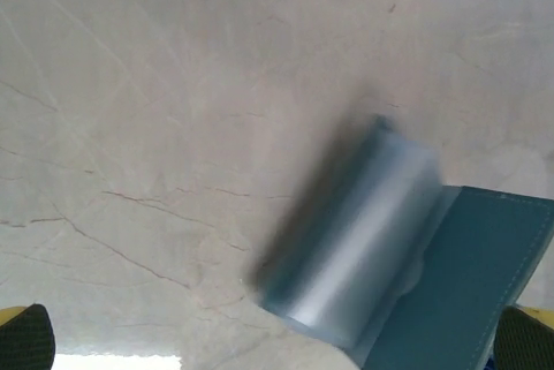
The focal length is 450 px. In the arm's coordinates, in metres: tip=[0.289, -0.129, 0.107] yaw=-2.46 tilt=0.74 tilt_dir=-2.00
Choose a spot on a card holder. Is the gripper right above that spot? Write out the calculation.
Card holder: pixel (458, 310)
Going straight down, the gripper lands at: (113, 230)
Offset right in the picture ≈ 0.120 m
Offset up in the picture ≈ -0.044 m
Picture right, in the arm's axes = (cos(yaw), sin(yaw)) = (cos(-2.46), sin(-2.46)) = (-0.777, -0.630)
Picture up, in the arm's axes = (-sin(yaw), cos(yaw)) = (0.630, -0.777)
Move = offset right · picture right + offset up · picture up = 0.120 · (-0.777, -0.630) + (-0.044) · (0.630, -0.777) = (-0.121, -0.041) m
Target = tip + move = (0.289, -0.129) + (-0.121, -0.041) = (0.168, -0.170) m
Distance to move = √((-0.121)² + (-0.041)²) = 0.128 m
Lined up (within 0.02 m)? 0.128 ≥ 0.02, so no
